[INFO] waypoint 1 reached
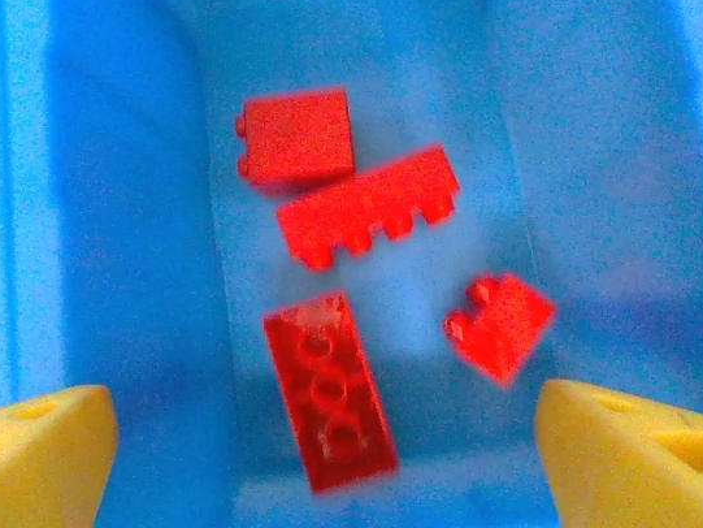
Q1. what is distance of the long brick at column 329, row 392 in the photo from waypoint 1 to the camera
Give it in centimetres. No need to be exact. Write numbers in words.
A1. Eighteen centimetres

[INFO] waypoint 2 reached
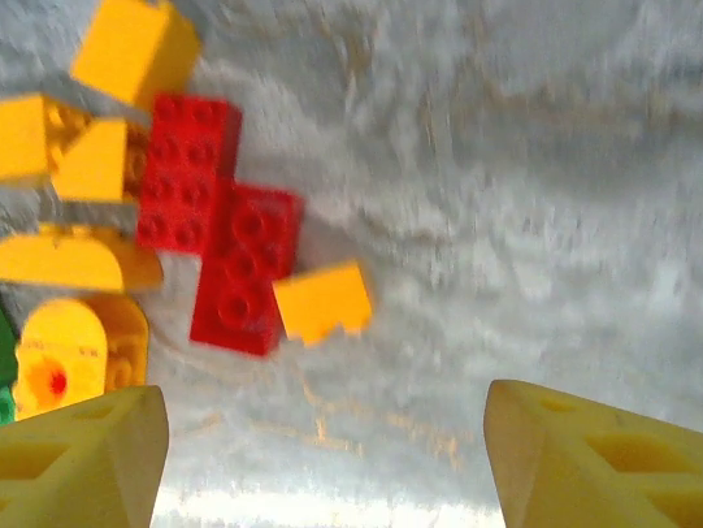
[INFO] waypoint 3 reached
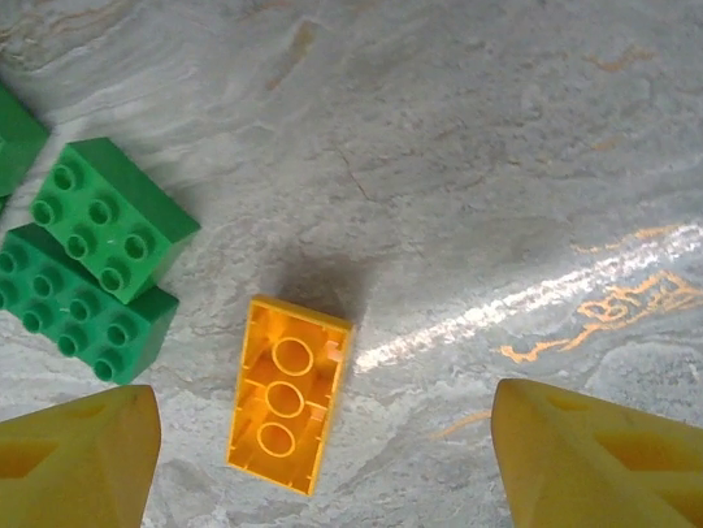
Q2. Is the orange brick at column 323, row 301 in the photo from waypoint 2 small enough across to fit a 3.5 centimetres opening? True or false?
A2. True

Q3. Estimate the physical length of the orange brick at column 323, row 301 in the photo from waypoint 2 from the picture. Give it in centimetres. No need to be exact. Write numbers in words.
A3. Three centimetres

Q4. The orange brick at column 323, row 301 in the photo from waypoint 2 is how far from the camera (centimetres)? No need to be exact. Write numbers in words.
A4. Eighteen centimetres

